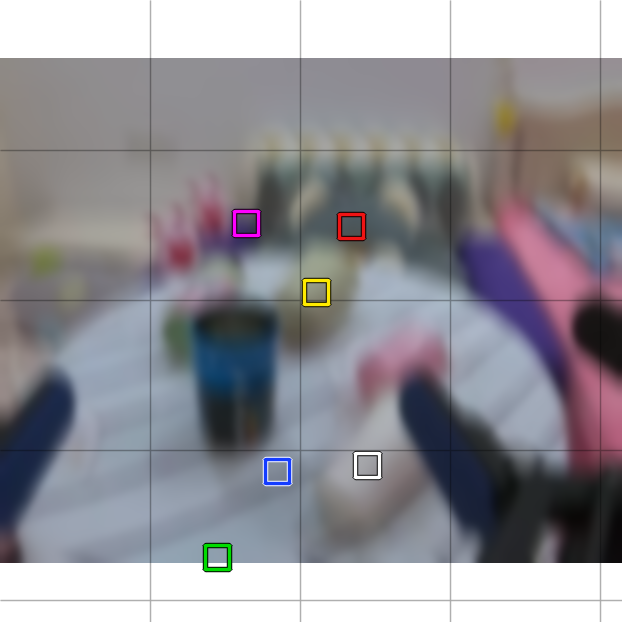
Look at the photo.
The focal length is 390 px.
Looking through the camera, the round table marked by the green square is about 217 millimeters away.
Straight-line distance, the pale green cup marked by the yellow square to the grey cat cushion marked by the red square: 607 millimeters.
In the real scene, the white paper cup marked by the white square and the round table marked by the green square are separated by 114 millimeters, point to point.
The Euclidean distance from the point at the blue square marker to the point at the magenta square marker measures 916 millimeters.
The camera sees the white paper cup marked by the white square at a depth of 235 millimeters.
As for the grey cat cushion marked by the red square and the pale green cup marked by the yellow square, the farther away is the grey cat cushion.
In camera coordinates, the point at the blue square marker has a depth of 284 millimeters.
